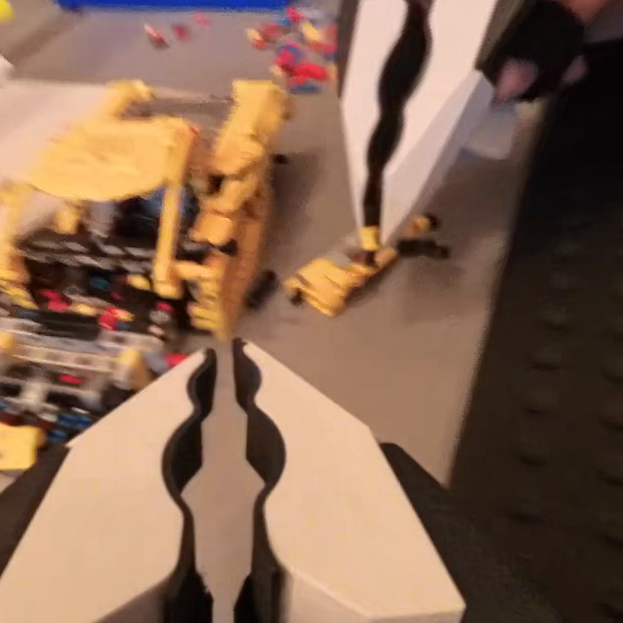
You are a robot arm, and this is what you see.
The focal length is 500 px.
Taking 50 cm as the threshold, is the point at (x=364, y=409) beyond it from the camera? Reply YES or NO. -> NO.
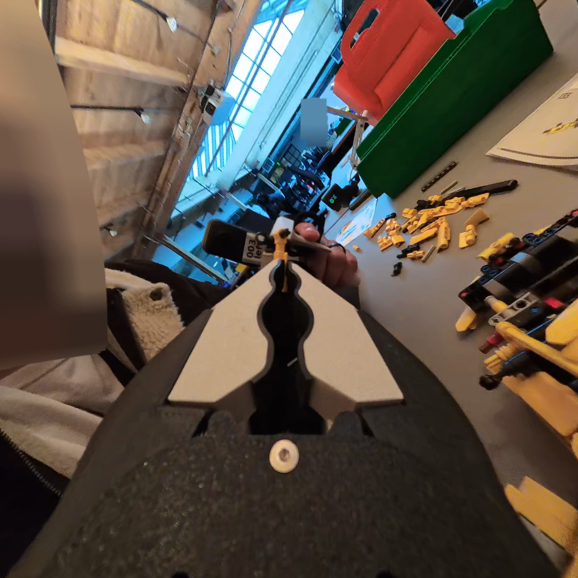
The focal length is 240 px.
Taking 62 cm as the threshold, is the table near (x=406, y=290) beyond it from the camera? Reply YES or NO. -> NO.
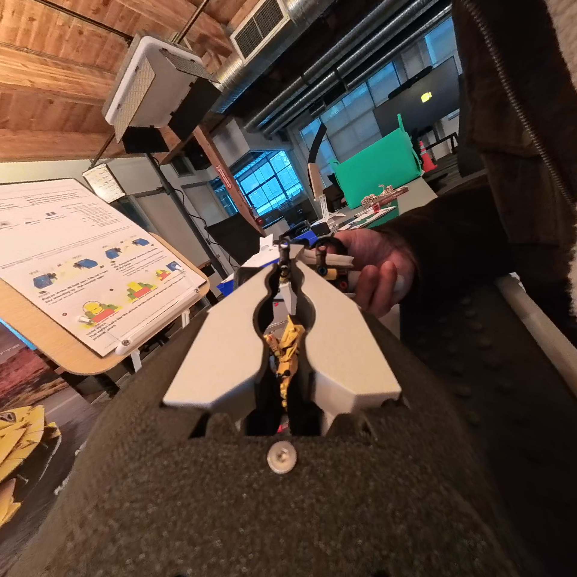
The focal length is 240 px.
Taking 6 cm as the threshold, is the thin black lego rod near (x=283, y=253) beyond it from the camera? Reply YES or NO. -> YES.
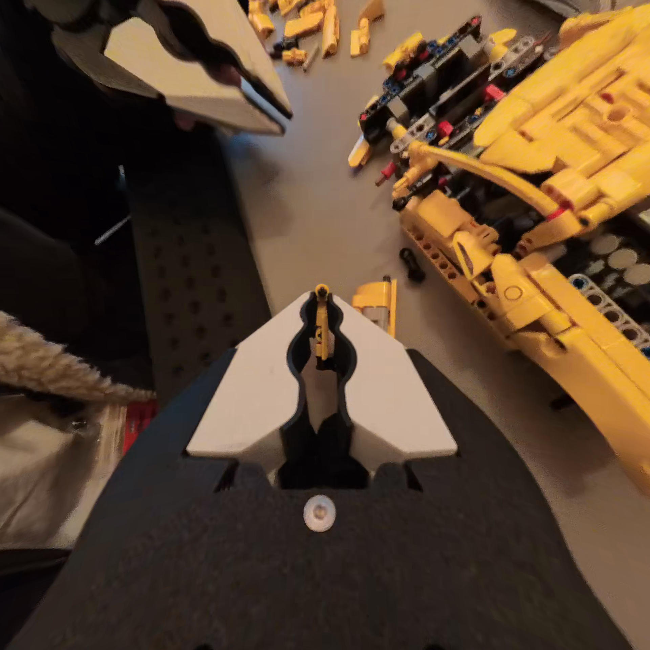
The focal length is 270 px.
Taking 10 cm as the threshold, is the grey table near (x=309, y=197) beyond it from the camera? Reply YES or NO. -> YES.
